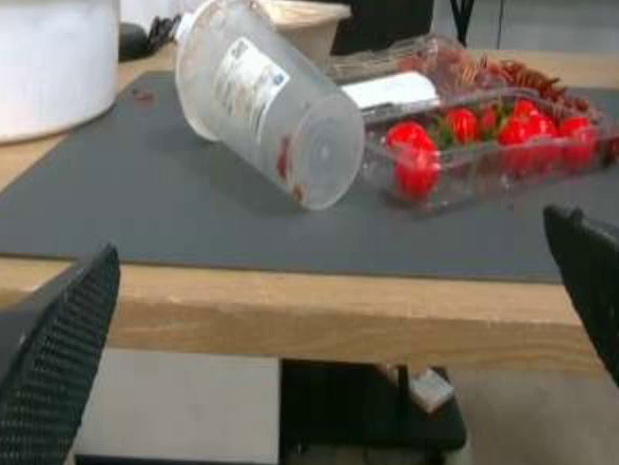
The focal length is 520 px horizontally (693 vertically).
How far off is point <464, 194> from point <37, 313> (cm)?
Looks like 30.5 cm.
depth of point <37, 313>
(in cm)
Estimated at 8.9 cm.
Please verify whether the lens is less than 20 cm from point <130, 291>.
no
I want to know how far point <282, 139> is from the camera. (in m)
It's about 0.315 m away.
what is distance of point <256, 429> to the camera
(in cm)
Somewhere near 110.5 cm.
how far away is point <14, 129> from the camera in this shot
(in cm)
Its depth is about 41.3 cm.
